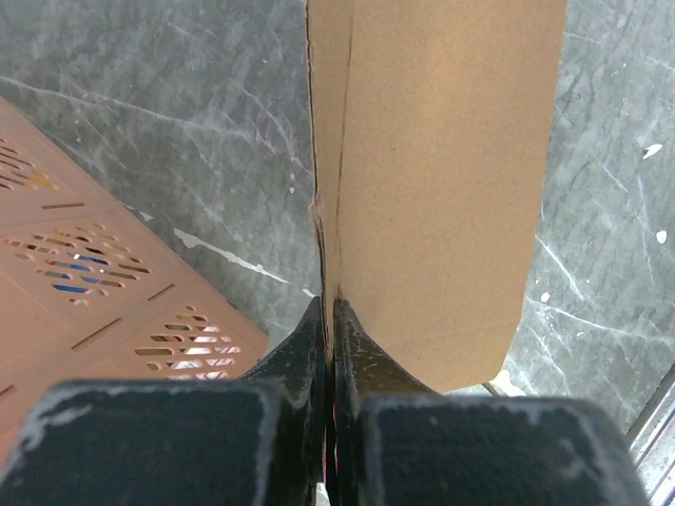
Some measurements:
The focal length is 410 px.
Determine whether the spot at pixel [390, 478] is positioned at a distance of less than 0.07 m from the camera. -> yes
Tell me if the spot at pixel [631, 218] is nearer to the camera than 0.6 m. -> yes
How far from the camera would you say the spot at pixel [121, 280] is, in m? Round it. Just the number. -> 0.24
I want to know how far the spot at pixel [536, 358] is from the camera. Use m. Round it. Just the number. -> 0.35
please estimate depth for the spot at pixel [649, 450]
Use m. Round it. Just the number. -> 0.37
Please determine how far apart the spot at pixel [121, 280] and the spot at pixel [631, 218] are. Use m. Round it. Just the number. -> 0.38
